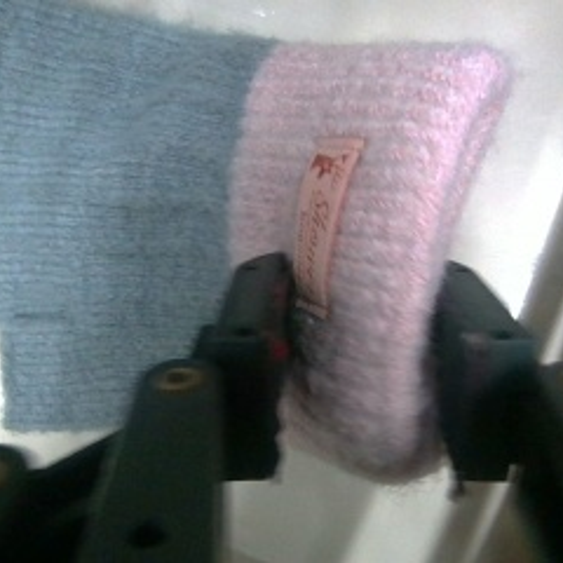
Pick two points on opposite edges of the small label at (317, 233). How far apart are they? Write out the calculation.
Physical size ≈ 2.9 cm
Endpoints: (303, 307), (337, 139)
Size in pixels = √((337 − 303)² + (307 − 139)²) = 171 px
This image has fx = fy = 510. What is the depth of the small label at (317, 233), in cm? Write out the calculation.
Depth = focal length × physical size ÷ size in pixels = 510 × 2.9 ÷ 171 = 8.6 cm
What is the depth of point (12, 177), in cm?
11.6
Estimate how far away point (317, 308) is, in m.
0.089
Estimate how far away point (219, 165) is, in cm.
11.4
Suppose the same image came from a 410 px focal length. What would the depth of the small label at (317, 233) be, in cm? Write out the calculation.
Depth = focal length × physical size ÷ size in pixels = 410 × 2.9 ÷ 171 = 7.0 cm
